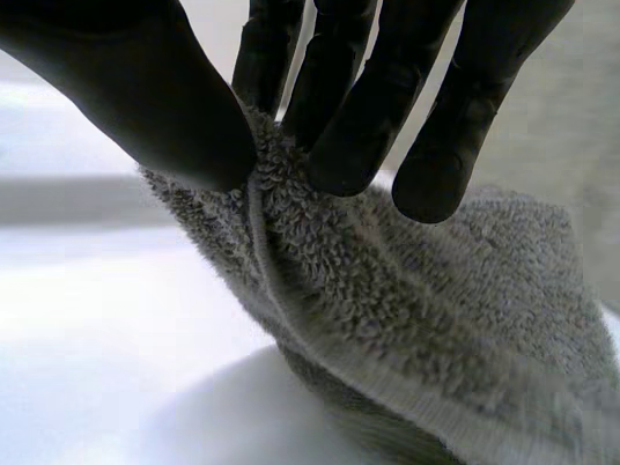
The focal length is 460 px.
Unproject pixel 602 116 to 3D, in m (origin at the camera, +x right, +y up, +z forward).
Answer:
(0.349, 0.139, 0.559)

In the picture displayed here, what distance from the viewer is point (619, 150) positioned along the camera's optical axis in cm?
55.1

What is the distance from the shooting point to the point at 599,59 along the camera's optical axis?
55.4 cm

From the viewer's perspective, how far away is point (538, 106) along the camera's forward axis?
607 millimetres

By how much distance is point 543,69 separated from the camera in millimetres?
599

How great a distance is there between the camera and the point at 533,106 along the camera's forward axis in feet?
2.01

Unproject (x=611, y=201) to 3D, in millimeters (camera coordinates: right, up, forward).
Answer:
(360, 37, 562)

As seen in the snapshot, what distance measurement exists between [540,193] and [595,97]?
13.0 centimetres

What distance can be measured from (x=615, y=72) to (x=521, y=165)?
148 millimetres

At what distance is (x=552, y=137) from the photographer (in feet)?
1.97

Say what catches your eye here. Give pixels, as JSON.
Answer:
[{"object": "towel", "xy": [403, 318]}]

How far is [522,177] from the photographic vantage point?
0.63 meters

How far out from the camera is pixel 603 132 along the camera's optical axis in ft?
1.84

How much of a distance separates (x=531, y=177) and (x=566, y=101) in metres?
0.10
